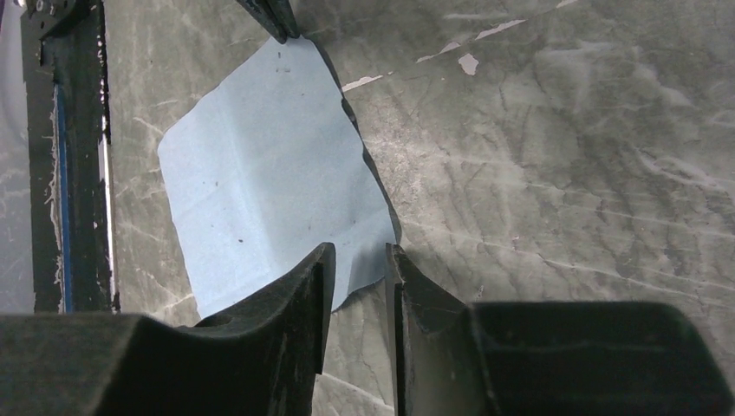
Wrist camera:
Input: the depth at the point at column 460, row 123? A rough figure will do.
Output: 14 cm, roughly.
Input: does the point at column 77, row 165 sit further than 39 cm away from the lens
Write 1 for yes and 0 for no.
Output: 0
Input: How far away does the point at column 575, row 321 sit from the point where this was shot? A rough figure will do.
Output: The point at column 575, row 321 sits about 3 cm away.
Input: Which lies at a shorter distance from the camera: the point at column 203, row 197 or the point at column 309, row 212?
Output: It's the point at column 309, row 212.
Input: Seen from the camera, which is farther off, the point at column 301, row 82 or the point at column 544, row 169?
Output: The point at column 301, row 82 is the more distant one.
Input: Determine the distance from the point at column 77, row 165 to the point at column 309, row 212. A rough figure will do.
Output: approx 23 cm
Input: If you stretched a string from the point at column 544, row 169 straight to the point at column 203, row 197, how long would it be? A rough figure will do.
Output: The distance is about 18 cm.
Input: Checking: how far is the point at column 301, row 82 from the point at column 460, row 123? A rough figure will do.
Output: roughly 8 cm
